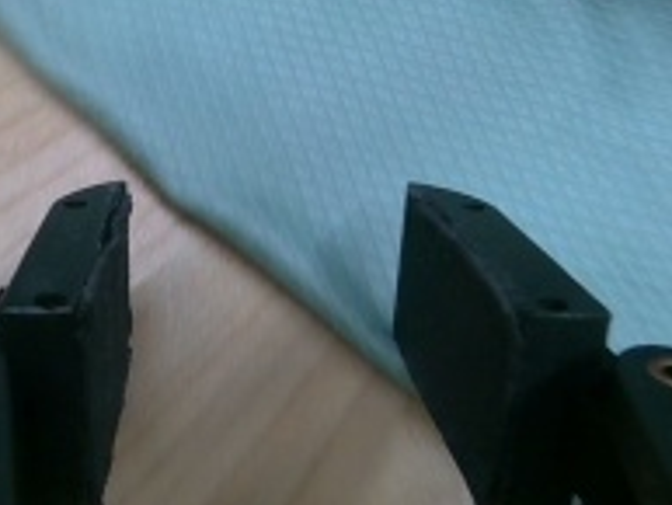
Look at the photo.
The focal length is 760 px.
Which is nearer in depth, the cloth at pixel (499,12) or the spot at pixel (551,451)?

spot at pixel (551,451)

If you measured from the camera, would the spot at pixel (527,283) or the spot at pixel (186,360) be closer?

spot at pixel (527,283)

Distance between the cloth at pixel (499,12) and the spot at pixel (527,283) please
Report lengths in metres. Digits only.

0.083

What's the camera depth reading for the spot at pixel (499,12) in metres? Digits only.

0.144

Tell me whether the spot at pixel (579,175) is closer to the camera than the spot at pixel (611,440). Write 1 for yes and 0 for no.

0

